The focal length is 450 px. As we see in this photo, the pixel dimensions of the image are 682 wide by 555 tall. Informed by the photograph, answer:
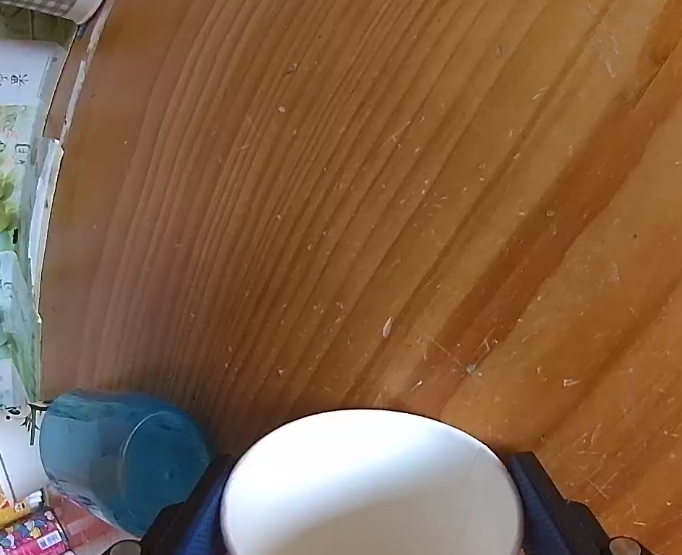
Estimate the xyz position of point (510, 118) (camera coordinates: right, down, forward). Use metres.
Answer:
(0.042, -0.042, 0.103)

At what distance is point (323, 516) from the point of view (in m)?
0.120

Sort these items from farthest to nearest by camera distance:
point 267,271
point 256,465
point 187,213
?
1. point 187,213
2. point 267,271
3. point 256,465

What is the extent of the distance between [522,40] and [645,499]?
0.126 meters

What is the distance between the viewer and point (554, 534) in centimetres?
7.2

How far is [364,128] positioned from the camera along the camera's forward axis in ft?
0.419

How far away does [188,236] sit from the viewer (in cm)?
18.1

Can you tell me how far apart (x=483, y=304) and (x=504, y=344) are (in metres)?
0.012

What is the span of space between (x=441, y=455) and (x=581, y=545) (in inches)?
2.06

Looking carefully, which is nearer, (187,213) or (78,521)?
(187,213)

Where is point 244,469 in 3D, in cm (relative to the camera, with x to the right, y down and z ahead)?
(-2.6, 4.8, 10.6)

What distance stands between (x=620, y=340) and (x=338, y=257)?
0.084 m

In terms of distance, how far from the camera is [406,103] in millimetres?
119

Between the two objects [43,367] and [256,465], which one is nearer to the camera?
[256,465]

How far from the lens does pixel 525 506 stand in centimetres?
9.0

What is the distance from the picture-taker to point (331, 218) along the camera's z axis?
138 mm

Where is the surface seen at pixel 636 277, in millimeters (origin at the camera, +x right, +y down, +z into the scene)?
(69, -2, 88)

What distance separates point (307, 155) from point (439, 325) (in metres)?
0.068

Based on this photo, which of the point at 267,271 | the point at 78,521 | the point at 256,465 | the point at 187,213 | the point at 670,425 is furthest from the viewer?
the point at 78,521

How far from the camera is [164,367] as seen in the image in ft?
0.672

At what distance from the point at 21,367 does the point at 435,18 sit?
1.691 feet

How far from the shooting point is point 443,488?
112mm

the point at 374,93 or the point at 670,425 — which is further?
the point at 374,93
